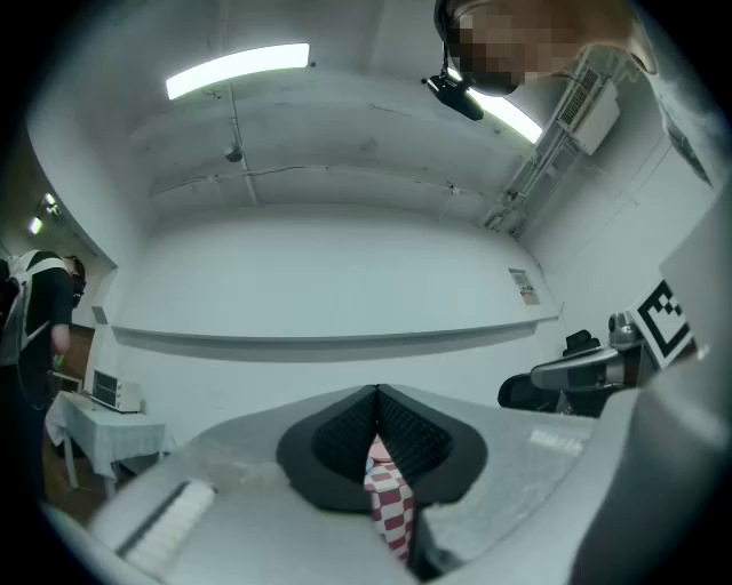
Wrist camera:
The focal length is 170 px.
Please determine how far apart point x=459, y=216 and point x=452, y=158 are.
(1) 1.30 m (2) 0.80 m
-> 2
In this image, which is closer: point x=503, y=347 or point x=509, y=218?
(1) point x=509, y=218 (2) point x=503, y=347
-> 2
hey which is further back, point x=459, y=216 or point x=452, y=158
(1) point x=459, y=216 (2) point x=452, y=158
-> 1
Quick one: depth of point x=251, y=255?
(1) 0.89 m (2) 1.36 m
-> 2
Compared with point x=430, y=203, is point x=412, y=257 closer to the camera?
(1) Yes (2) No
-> 1
